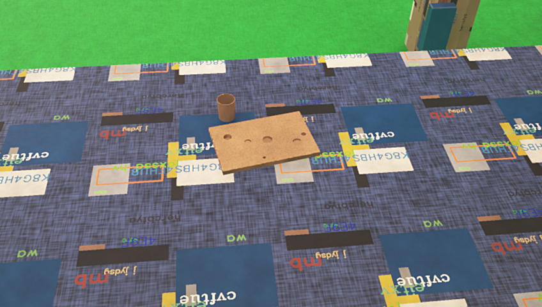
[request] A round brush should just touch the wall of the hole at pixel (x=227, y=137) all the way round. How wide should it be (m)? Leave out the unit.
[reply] 0.016
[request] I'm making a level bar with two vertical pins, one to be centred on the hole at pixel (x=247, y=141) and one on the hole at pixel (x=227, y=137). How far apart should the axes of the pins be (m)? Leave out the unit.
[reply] 0.041
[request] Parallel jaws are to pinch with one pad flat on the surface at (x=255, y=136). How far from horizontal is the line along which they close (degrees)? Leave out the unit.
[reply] 90
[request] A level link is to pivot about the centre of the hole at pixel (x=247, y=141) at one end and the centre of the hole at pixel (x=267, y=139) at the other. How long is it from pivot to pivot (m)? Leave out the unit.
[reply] 0.038
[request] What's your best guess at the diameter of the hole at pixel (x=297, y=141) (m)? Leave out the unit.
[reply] 0.017
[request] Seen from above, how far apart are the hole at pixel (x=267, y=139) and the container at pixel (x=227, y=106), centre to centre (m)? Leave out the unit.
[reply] 0.112
